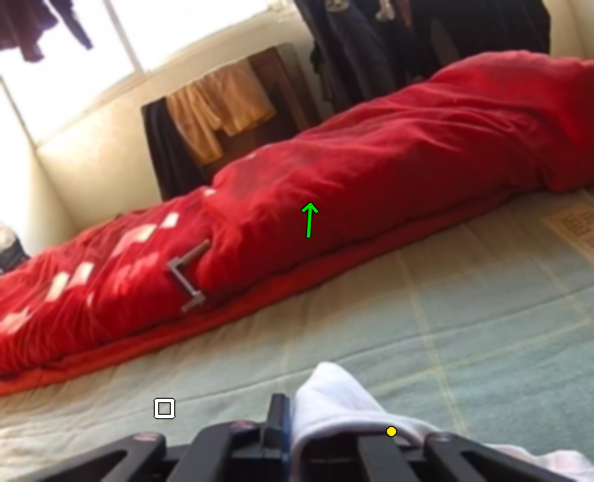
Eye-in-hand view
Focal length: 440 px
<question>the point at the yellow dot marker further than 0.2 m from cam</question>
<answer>no</answer>
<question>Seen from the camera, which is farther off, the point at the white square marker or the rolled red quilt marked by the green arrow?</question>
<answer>the rolled red quilt marked by the green arrow</answer>
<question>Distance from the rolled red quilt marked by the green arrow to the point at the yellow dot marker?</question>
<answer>0.519 m</answer>
